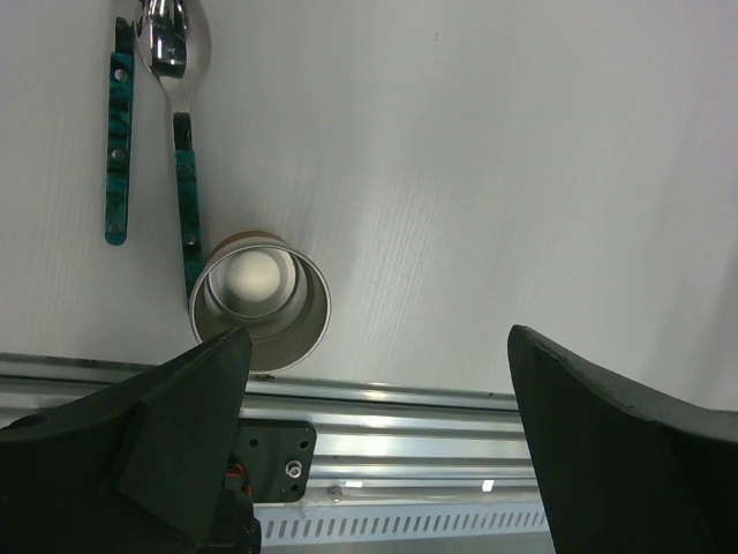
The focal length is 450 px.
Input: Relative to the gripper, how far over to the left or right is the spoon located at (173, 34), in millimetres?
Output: About 118 millimetres left.
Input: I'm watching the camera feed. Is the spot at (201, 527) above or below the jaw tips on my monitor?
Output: In the photo, the spot at (201, 527) is below the jaw tips.
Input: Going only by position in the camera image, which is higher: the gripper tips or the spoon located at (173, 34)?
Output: In the camera image, the spoon located at (173, 34) appears higher than the gripper tips.
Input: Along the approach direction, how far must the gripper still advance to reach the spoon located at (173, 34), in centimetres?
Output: It's 18.7 centimetres.
